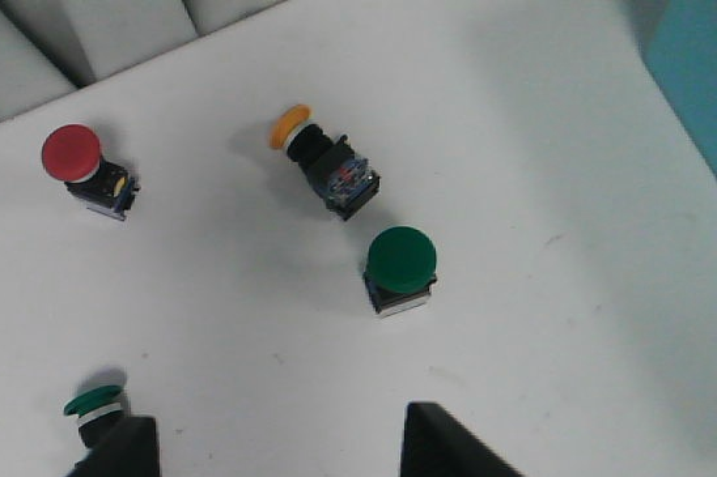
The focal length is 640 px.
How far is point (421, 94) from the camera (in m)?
0.47
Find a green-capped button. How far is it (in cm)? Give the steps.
Position in the image: (401, 254)
Opposite edges: (369, 251), (435, 267)
Size in the image = √((435 - 369)² + (267 - 251)²) = 68 px
Physical size ≈ 3.8 cm
Distance = focal length × physical size / size in the image = 640 × 3.8 / 68 = 35.8 cm
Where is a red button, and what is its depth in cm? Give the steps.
Position in the image: (72, 147)
Opposite edges: (42, 152), (100, 152)
Size in the image = 100 - 42 = 58 px
Physical size ≈ 3.7 cm
Distance = focal length × physical size / size in the image = 640 × 3.7 / 58 = 40.8 cm
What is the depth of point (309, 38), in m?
0.50
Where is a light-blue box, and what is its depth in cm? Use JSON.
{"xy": [681, 58], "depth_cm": 41.0}
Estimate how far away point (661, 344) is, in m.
0.41
